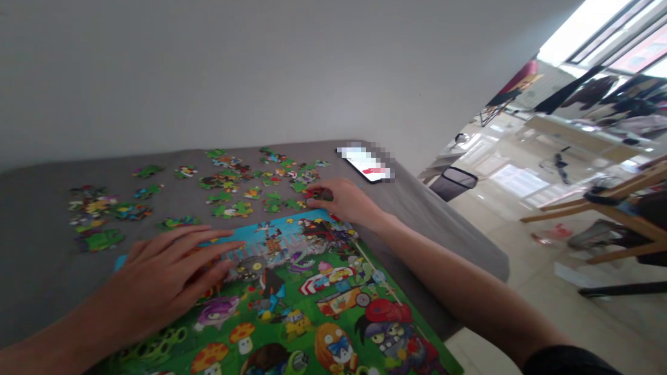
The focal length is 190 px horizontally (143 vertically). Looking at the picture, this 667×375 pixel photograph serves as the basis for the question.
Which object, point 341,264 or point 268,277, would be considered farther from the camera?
point 341,264

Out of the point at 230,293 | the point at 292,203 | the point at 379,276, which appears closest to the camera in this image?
the point at 230,293

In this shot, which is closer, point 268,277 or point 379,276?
point 268,277

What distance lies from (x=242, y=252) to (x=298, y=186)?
17.4 centimetres

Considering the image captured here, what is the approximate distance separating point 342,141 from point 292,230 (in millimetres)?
368

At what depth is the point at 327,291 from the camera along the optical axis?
0.235 m

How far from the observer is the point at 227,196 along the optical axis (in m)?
0.319

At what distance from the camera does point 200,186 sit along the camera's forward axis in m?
0.321

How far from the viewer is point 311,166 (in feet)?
1.401

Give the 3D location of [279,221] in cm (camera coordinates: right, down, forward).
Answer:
(-8.7, 7.3, 30.5)

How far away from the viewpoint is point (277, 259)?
25.4 cm

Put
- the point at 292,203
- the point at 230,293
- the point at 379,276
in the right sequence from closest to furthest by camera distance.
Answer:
the point at 230,293, the point at 379,276, the point at 292,203

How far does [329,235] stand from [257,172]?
0.697 ft

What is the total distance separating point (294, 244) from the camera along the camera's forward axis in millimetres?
278

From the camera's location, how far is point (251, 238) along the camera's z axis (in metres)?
0.271

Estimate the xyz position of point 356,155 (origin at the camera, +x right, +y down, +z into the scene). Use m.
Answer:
(0.055, -0.106, 0.489)

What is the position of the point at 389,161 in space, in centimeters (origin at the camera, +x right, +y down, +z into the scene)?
(13.9, -8.5, 49.4)

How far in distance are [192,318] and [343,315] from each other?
159 millimetres

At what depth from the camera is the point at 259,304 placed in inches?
8.29

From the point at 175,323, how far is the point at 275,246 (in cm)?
13.4

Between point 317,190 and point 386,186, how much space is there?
0.164 metres

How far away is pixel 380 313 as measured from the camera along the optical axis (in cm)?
22.6
